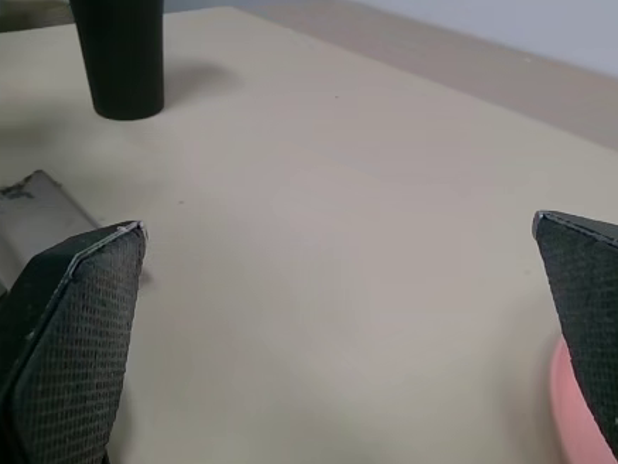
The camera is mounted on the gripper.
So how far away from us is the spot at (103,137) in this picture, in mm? 424 mm
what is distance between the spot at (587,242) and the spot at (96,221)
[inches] 11.4 in
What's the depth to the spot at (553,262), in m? 0.098 m
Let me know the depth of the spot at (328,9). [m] 0.835 m
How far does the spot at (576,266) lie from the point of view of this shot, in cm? 9.0 cm
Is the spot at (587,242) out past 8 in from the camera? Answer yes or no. no
